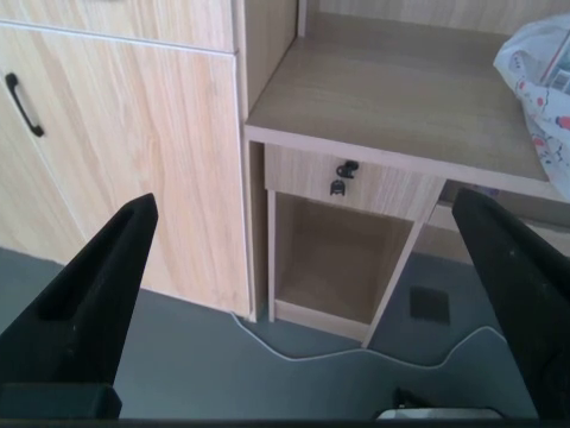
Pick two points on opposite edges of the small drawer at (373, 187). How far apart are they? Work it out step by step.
Physical size: about 26.2 cm
Opposite edges: (265, 167), (436, 200)
Size in the image = sqrt((436 - 265)^2 + (200 - 167)^2) = 174 px
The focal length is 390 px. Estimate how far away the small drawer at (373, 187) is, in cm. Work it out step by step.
Depth = focal length * physical size / size in the image = 390 * 26.2 / 174 = 58.7 cm
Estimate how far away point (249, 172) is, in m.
0.635
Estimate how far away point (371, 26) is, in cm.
75.1
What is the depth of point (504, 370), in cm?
93.6
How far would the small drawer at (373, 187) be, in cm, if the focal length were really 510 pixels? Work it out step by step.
Depth = focal length * physical size / size in the image = 510 * 26.2 / 174 = 76.8 cm
